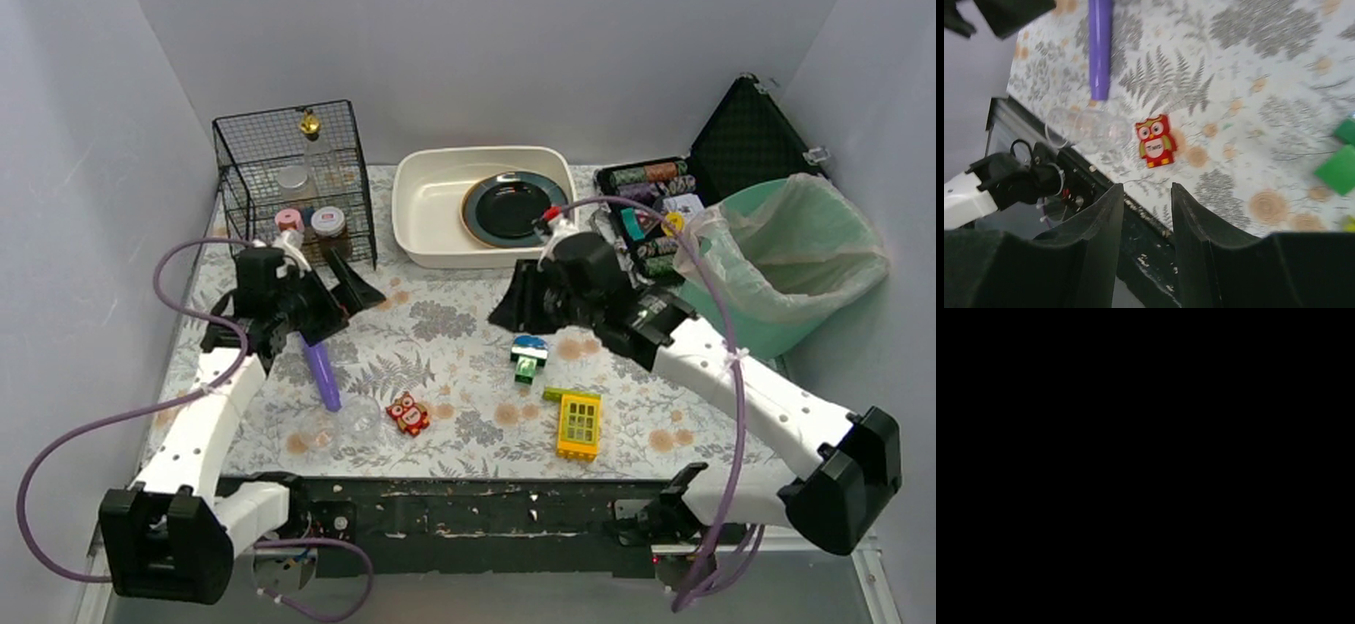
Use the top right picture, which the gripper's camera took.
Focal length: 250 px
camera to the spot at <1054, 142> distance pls around 0.514m
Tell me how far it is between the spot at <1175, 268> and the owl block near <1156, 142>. around 0.190m
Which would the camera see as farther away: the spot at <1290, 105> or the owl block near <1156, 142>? the owl block near <1156, 142>
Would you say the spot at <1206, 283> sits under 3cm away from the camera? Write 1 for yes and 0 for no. 0
